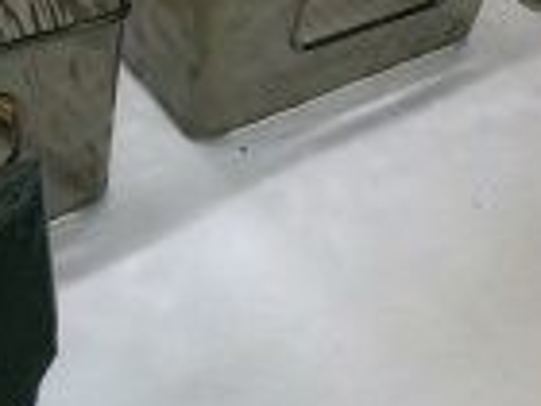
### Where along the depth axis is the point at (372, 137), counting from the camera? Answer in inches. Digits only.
12.5

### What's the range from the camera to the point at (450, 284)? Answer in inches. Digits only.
10.9

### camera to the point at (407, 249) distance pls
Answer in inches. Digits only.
11.2

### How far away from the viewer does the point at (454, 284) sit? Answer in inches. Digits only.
10.9

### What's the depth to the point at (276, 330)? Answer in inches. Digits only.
10.0

